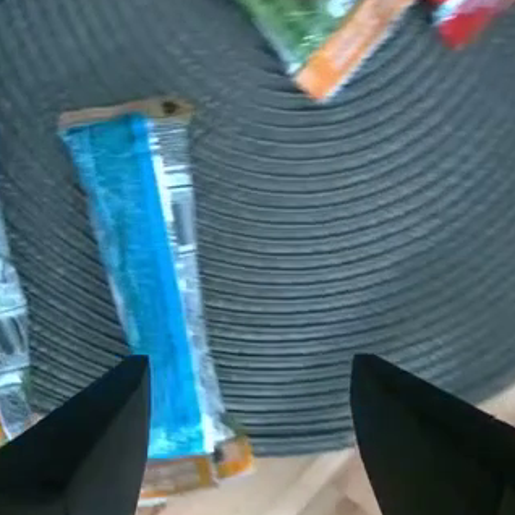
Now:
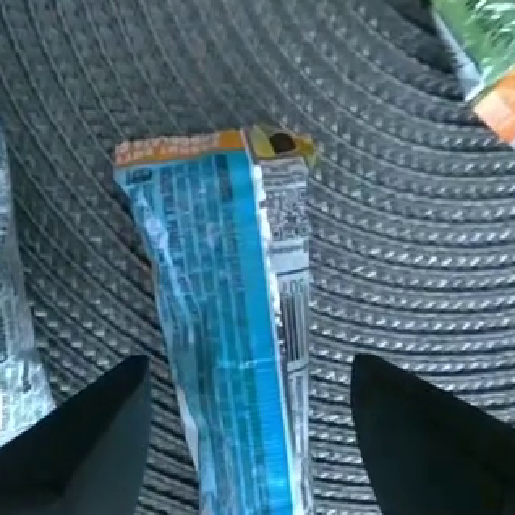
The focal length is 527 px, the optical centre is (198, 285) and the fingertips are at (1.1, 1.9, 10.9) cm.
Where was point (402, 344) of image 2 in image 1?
[270, 247]
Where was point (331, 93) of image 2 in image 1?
[202, 74]
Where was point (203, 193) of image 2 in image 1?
[117, 139]
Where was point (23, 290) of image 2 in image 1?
[1, 214]
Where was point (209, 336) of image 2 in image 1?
[124, 229]
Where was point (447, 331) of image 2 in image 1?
[301, 237]
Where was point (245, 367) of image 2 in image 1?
[148, 249]
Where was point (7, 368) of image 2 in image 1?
out of view
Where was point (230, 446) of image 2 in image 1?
[142, 303]
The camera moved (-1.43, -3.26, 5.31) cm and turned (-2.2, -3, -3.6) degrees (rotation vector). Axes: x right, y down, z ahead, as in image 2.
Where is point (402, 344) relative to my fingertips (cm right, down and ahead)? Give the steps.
In image 1: (270, 247)
Lens distortion: small
Without the rotation = (270, 247) rotated by (2.2, 3, 3.6) degrees = (302, 232)
Shift in y = 232 - 344 = -112 px
Pixels from centre = 232 - 285 = -53 px
Depth = (focal length * move down - pixels from centre * move ahead) / shift = (527 * (-3.26) - (-53) * 5.31) / (-112) = (-1718.02 - (-281.43)) / (-112) = -1436.59 / (-112) = 12.8 cm
Right of the camera = (x - centre x) * depth / focal length = (402 - 198) * 12.8 / 527 = 5.0 cm
Down from the camera = (y - centre y) * depth / focal length = (344 - 285) * 12.8 / 527 = 1.4 cm
Offset = (right, down, depth) - fingertips = (5.0, 1.4, 12.8) - (1.1, 1.9, 10.9) = (3.9, -0.5, 1.9) cm
Is that point where the fingertips would close? no
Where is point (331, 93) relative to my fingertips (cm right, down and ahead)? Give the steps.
In image 1: (202, 74)
Lens distortion: small
Without the rotation = (202, 74) rotated by (2.2, 3, 3.6) degrees = (244, 51)
Shift in x = 244 - 331 = -87 px
Pixels from centre = 244 - 198 = 46 px
Depth = (focal length * move right - pixels from centre * move ahead) / shift = (527 * (-1.43) - 46 * 5.31) / (-87) = (-753.61 - 244.26) / (-87) = -997.87 / (-87) = 11.5 cm
Right of the camera = (x - centre x) * depth / focal length = (331 - 198) * 11.5 / 527 = 2.9 cm
Down from the camera = (y - centre y) * depth / focal length = (93 - 285) * 11.5 / 527 = -4.2 cm
Offset = (right, down, depth) - fingertips = (2.9, -4.2, 11.5) - (1.1, 1.9, 10.9) = (1.8, -6.1, 0.6) cm
Is that point where the fingertips would close? no
